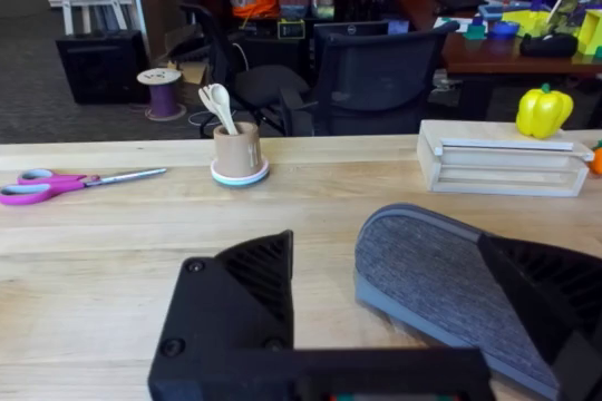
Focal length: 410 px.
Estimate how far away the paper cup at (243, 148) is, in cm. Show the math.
Physical size ≈ 5.7 cm
Edge pixels: (217, 152), (260, 147)
Apparent size = sqrt((260 - 217)^2 + (152 - 147)^2) = 43 px
Depth = focal length * physical size / apparent size = 410 * 5.7 / 43 = 54.3 cm
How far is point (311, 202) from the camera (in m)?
0.52
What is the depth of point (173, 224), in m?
0.49
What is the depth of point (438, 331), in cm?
32.4
